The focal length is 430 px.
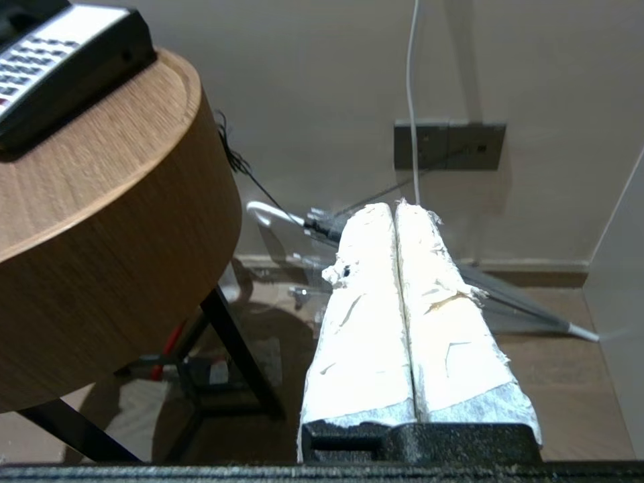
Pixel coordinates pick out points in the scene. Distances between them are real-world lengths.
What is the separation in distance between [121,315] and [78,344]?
0.04 metres

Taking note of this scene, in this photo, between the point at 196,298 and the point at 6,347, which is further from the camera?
the point at 196,298

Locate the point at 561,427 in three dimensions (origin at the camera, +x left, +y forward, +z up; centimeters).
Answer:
(-41.3, 70.5, -32.3)

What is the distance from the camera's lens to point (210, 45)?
61.7cm

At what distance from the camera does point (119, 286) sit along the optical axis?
35.5 centimetres

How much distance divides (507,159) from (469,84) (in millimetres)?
157

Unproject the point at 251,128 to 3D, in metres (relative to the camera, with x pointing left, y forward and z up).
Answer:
(0.115, 0.719, 0.185)

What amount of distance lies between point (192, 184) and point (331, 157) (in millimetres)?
384

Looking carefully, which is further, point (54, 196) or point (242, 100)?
point (242, 100)

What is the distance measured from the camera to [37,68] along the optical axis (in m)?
0.42

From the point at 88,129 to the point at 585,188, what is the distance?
73.9 centimetres

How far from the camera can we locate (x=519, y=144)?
0.67 metres

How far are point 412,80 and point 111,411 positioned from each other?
801mm

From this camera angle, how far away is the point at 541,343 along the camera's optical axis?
31.97 inches

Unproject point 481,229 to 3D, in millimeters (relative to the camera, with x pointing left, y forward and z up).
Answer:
(-312, 820, 22)

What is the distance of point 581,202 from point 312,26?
55.0 centimetres

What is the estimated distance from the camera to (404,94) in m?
0.63

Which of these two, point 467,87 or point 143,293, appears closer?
point 143,293

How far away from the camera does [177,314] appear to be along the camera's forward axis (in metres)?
0.41

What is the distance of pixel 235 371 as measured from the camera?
2.763ft

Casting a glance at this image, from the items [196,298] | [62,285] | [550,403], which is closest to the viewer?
[62,285]

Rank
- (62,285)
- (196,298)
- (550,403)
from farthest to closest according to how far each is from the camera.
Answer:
(550,403) > (196,298) > (62,285)

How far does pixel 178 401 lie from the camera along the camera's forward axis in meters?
0.83
